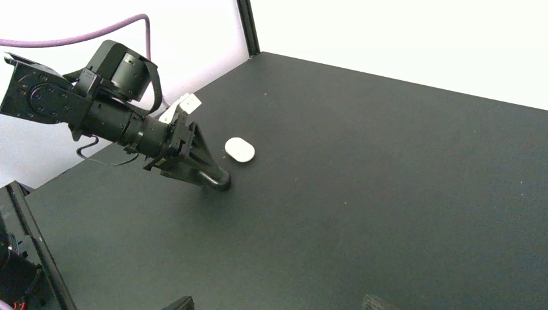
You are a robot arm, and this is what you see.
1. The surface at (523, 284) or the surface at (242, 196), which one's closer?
the surface at (523, 284)
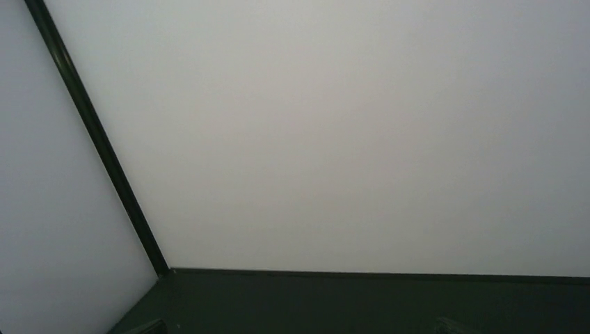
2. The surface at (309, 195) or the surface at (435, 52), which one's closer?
the surface at (435, 52)
